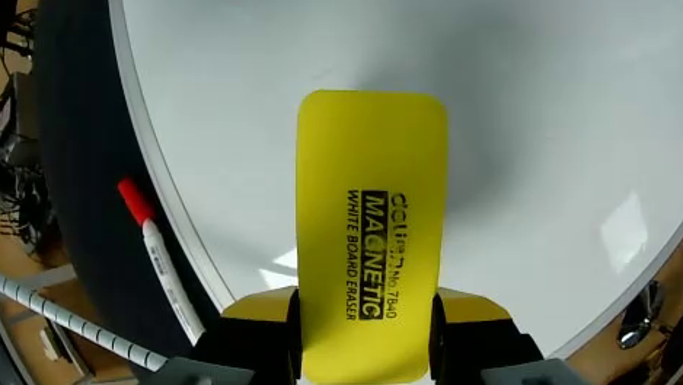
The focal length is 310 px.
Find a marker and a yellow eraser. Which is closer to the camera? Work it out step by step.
Marker: at (140, 209), depth: about 17.6 cm
Yellow eraser: at (373, 152), depth: about 8.9 cm
Compare the depths: 8.9 < 17.6
Answer: yellow eraser
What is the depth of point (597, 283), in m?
0.17
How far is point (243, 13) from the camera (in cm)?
18.2
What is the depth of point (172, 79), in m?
0.18
